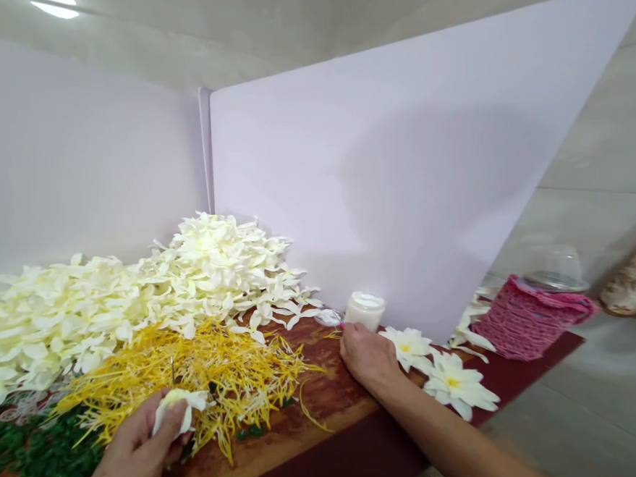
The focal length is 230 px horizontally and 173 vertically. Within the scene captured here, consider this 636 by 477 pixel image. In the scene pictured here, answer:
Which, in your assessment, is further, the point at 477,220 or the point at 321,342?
the point at 321,342

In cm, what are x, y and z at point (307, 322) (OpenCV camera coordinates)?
(-2.4, 23.5, 47.4)

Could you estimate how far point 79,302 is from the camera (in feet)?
0.98

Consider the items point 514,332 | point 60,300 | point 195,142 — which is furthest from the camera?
point 195,142

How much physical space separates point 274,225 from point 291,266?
0.14 metres

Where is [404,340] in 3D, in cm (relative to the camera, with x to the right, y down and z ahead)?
(14.6, 23.6, 42.3)

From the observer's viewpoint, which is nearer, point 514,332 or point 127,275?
point 127,275

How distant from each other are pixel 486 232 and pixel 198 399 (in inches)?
18.14

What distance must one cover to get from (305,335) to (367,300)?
0.492 feet

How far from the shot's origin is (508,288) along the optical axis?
1.460 ft

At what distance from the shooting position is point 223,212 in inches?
23.38

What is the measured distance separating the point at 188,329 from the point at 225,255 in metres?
0.18

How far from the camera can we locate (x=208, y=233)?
0.43 meters

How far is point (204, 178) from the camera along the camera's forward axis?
56.3 cm

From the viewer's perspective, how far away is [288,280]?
1.760 ft

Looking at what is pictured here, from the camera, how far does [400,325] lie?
46.9cm

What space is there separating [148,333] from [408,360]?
1.376ft

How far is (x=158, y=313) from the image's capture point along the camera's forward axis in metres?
0.36

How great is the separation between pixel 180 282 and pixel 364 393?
38.8 cm

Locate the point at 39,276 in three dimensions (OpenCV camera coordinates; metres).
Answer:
(-0.459, 0.083, 0.296)

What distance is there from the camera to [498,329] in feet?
1.48

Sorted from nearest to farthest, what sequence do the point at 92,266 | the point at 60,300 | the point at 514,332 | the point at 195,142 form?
the point at 60,300 < the point at 92,266 < the point at 514,332 < the point at 195,142
